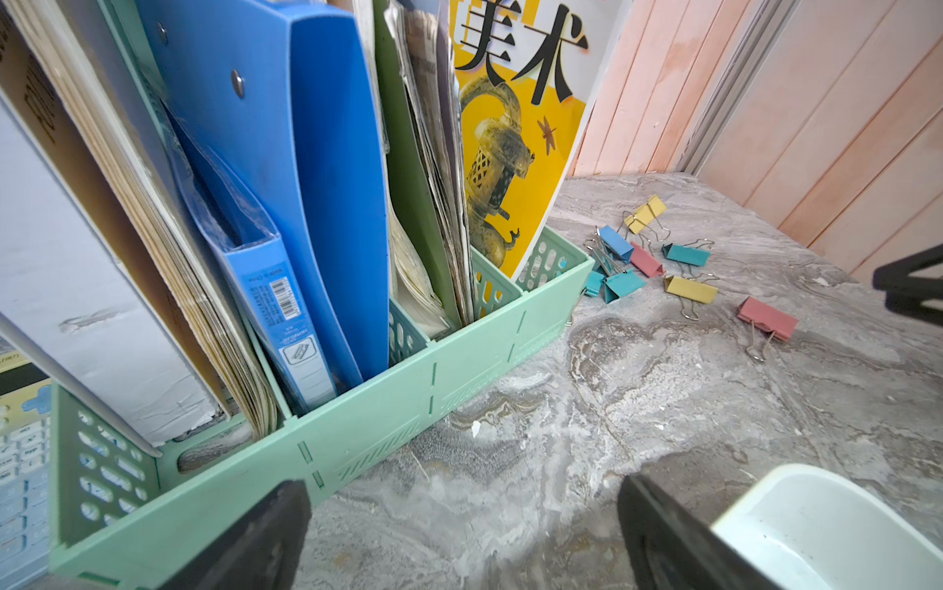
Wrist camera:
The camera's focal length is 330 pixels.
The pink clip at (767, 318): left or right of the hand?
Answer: Right
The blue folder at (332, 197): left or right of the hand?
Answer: Left
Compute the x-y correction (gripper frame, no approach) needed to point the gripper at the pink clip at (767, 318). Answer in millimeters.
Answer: Right 344 millimeters; down 95 millimeters
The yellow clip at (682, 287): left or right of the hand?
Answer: Right
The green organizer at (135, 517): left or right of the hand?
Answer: Left
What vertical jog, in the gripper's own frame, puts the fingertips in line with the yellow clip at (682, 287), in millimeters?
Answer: Down 75 millimeters
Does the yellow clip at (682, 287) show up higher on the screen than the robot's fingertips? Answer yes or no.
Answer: Yes
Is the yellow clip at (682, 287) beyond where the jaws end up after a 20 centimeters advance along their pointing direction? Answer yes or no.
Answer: Yes
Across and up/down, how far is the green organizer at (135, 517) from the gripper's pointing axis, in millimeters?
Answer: Left 123 millimeters; down 35 millimeters
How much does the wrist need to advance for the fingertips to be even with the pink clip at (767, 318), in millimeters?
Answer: 262 millimeters
